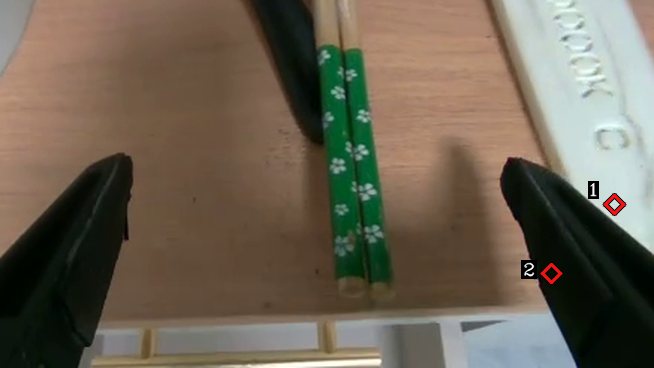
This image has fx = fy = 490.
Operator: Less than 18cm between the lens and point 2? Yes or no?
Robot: Yes.
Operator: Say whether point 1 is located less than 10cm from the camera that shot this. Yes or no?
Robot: No.
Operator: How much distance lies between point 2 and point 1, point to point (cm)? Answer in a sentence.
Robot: They're about 4.5cm apart.
